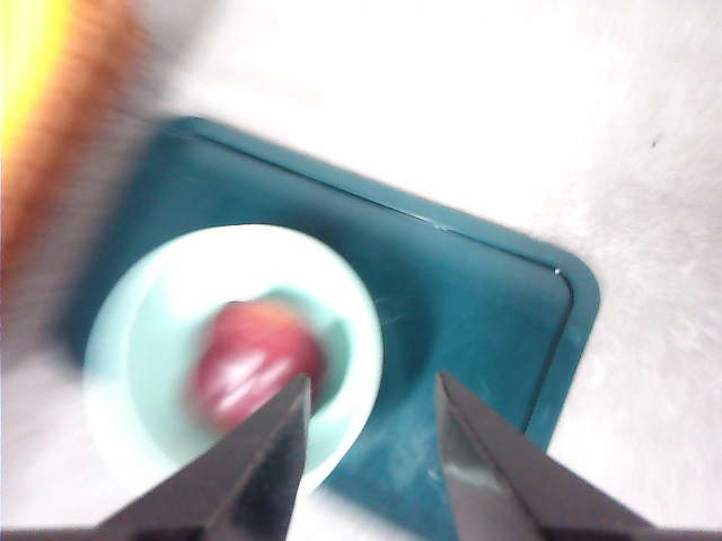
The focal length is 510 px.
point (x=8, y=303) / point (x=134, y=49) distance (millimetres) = 170
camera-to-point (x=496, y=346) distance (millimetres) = 253
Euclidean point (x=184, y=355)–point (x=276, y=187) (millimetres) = 103
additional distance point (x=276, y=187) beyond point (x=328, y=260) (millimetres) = 66
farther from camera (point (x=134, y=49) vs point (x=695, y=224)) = point (x=134, y=49)
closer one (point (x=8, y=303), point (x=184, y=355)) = point (x=184, y=355)
